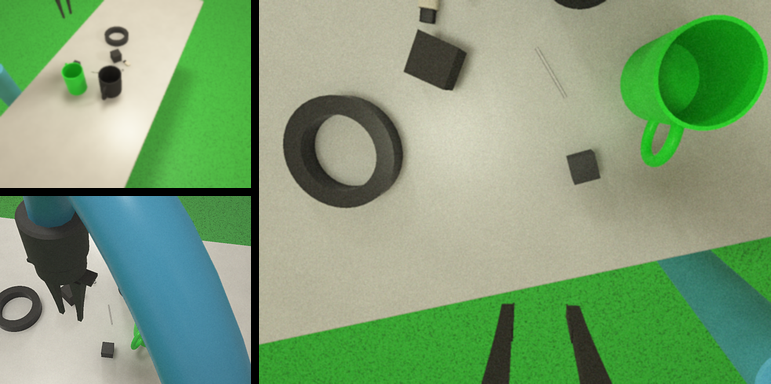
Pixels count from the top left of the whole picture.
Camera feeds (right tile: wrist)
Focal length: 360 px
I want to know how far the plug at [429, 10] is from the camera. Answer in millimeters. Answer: 331 millimeters from the camera.
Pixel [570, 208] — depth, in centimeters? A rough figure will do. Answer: Close to 38 centimeters.
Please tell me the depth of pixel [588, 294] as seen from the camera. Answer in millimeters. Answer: About 1093 millimeters.
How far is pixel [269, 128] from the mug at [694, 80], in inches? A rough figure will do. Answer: My estimate is 17 inches.
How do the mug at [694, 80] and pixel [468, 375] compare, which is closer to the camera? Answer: The mug at [694, 80] is closer to the camera.
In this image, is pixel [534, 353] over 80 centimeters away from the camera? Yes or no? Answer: Yes.
